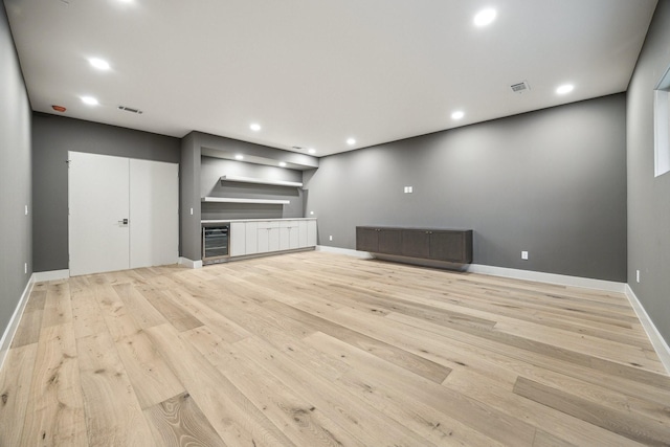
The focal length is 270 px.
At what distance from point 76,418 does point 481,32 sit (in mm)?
3825

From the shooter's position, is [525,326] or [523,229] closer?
[525,326]

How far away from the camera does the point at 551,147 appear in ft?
13.1

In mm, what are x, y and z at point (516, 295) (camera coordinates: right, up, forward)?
(2236, -889, 3342)

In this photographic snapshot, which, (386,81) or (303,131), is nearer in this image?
(386,81)

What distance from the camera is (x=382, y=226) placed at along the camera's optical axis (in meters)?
5.93

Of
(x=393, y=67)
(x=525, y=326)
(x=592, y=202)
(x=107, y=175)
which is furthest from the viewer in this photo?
(x=107, y=175)

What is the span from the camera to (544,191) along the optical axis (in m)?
4.04

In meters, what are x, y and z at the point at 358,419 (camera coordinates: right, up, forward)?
(0.12, -0.96, 1.33)

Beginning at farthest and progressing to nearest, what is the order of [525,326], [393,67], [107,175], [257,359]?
[107,175] > [393,67] > [525,326] > [257,359]

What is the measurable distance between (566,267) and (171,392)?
15.9 feet

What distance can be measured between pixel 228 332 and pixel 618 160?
5.06m

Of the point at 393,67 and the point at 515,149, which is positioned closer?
the point at 393,67

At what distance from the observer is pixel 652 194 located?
230cm

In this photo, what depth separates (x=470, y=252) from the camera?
183 inches

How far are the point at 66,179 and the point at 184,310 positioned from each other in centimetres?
354

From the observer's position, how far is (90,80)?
319 cm

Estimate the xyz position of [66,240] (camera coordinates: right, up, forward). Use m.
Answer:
(-4.33, -0.27, 4.38)

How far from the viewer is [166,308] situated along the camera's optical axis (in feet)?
9.62

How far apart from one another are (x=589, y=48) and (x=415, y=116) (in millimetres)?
2165

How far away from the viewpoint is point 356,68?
2988mm

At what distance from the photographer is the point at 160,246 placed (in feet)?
17.7

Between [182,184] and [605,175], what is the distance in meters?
7.00
